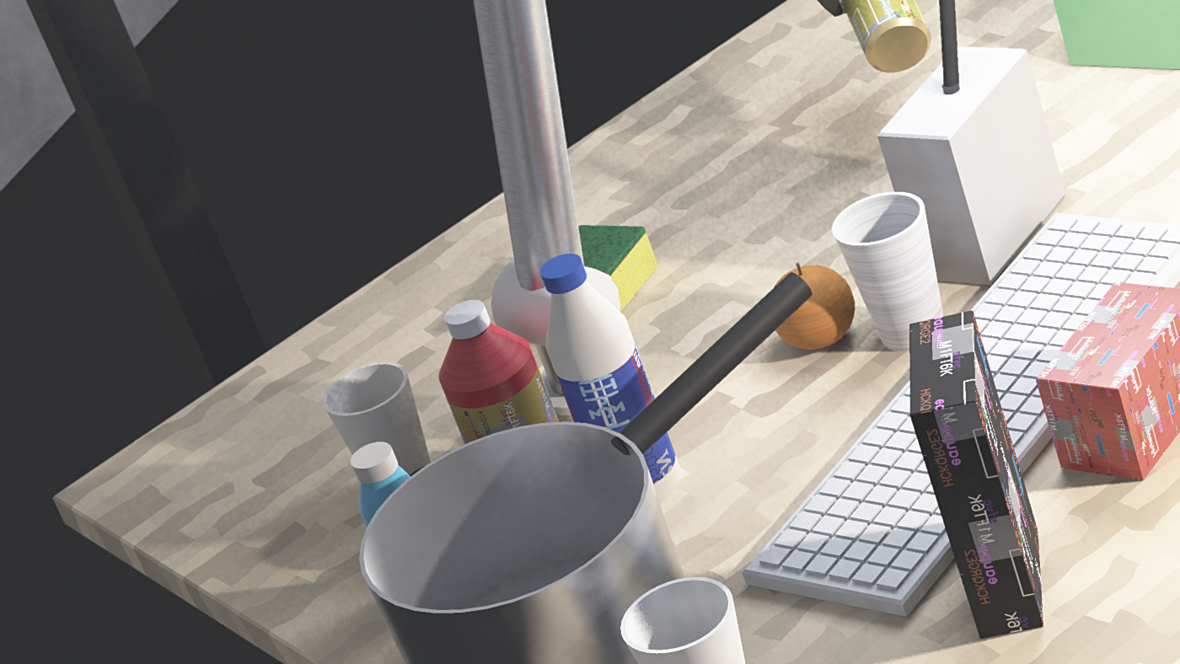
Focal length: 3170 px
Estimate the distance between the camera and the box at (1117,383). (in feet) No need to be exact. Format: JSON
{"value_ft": 7}

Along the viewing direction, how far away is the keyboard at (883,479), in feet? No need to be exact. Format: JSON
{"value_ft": 7}

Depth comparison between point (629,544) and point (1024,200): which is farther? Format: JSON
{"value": "point (1024,200)"}

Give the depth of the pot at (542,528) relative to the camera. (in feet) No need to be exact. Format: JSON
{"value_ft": 7}

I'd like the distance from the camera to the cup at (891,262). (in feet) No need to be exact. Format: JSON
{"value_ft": 7}

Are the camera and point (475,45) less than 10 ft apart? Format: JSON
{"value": false}

